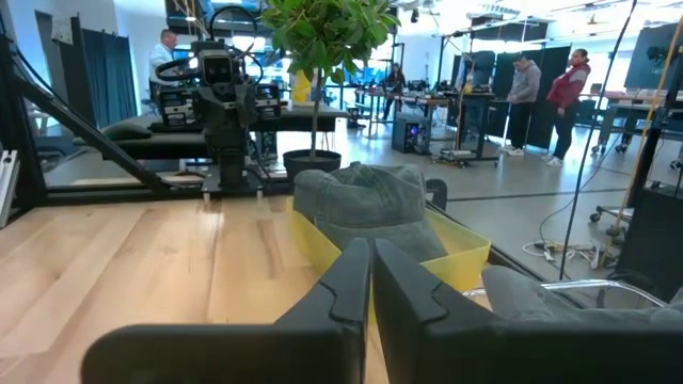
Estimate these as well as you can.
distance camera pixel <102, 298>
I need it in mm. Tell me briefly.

From where the picture was taken, pixel <102, 298> is about 396 millimeters away.

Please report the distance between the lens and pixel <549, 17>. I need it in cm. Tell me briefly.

The z-distance from the camera to pixel <549, 17> is 471.3 centimeters.

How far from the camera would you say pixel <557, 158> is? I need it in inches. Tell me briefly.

The distance from the camera to pixel <557, 158> is 183.1 inches.

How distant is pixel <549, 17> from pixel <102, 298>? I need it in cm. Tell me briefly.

In the real scene, pixel <102, 298> and pixel <549, 17> are separated by 593.3 centimeters, point to point.

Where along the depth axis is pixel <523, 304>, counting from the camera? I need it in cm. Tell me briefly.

The range from the camera to pixel <523, 304> is 21.0 centimeters.

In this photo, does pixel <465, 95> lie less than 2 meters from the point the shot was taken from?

no

